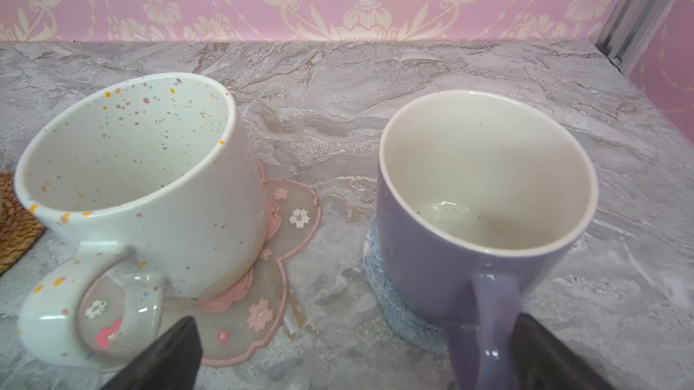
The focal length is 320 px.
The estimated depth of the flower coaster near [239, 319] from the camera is 17.9 cm.
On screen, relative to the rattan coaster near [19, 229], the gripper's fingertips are lower.
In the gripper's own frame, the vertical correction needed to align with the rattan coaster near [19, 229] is 5.5 cm down.
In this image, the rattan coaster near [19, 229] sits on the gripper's left.
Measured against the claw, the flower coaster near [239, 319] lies left.
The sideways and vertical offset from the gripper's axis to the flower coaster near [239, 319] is 6.4 cm left and 7.0 cm down.
